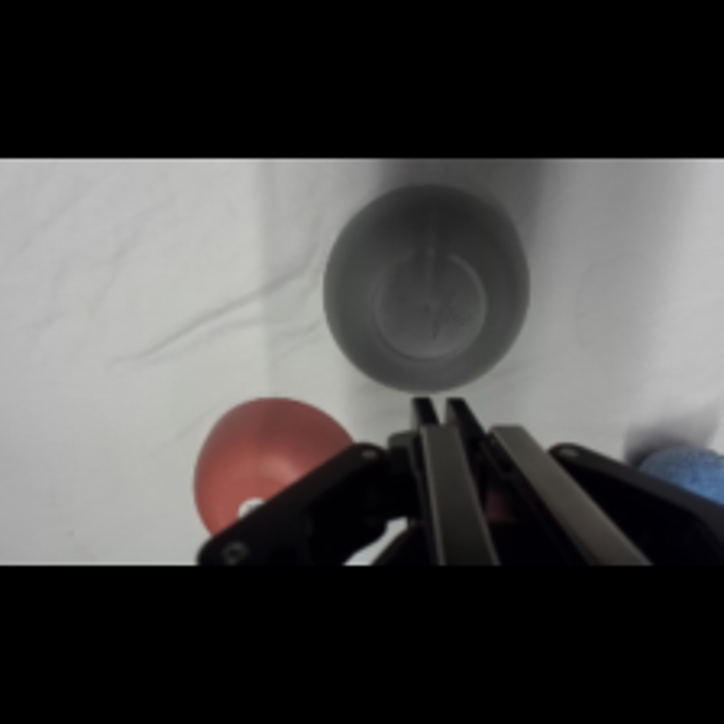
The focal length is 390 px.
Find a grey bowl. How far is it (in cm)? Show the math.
Location: (428, 289)
Opposite edges: (324, 290), (528, 290)
Size in the image = 528 - 324 = 204 px
Real size ~ 15.8 cm
Depth = focal length * real size / size in the image = 390 * 15.8 / 204 = 30.2 cm
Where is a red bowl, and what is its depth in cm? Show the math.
Location: (260, 447)
Opposite edges: (194, 491), (315, 411)
Size in the image = sqrt((315 - 194)**2 + (491 - 411)**2) = 145 px
Real size ~ 13.4 cm
Depth = focal length * real size / size in the image = 390 * 13.4 / 145 = 36.0 cm
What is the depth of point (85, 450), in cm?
43.2
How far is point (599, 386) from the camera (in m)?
0.358
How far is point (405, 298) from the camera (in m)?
0.286
